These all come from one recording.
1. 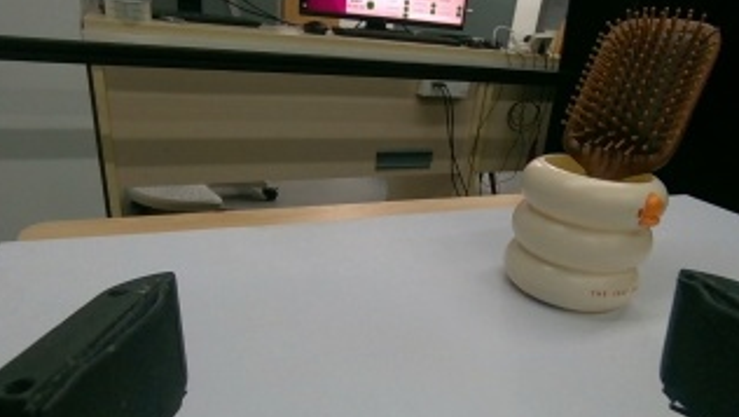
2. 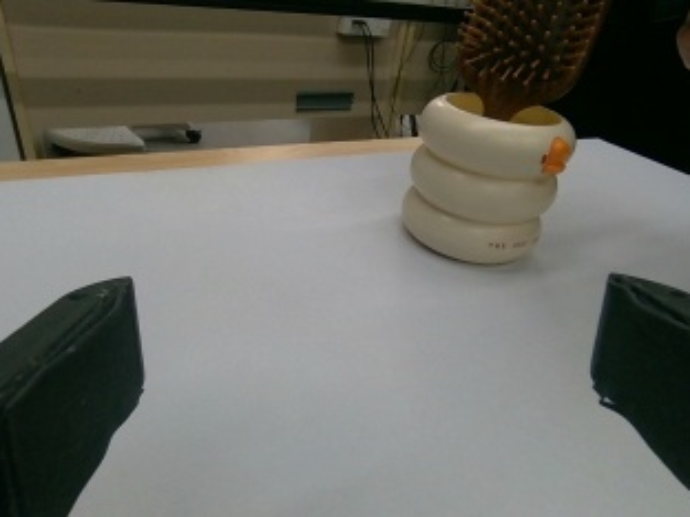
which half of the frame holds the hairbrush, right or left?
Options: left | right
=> right
